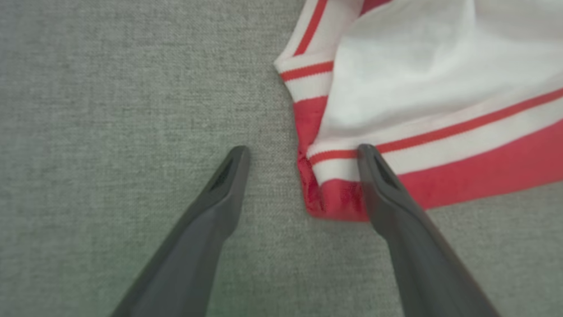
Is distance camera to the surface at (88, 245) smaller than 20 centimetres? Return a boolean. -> true
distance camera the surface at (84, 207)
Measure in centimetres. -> approx. 8.8 centimetres
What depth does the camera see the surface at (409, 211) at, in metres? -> approx. 0.072 metres
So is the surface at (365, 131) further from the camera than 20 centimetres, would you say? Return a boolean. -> false
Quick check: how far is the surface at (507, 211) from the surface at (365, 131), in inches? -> approx. 2.4 inches
